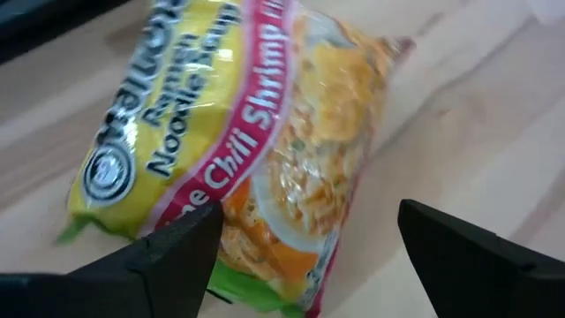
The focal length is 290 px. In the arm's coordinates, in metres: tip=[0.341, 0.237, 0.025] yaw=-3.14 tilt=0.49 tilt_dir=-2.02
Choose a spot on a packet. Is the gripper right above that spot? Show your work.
Packet: pixel (240, 124)
Going straight down, the gripper lands at: (311, 211)
Offset right in the picture ≈ -0.028 m
Offset up in the picture ≈ 0.030 m
Picture right, in the arm's axes = (cos(yaw), sin(yaw)) = (cos(-3.14), sin(-3.14)) = (-1.000, -0.002)
Picture up, in the arm's axes = (-sin(yaw), cos(yaw)) = (0.002, -1.000)
Move = offset right · picture right + offset up · picture up = -0.028 · (-1.000, -0.002) + 0.030 · (0.002, -1.000) = (0.028, -0.030) m
New position = tip + move = (0.341, 0.237) + (0.028, -0.030) = (0.369, 0.207) m
Length of the move = √(0.028² + (-0.030)²) = 0.041 m
Lined up (within 0.02 m)? 0.041 ≥ 0.02, so no
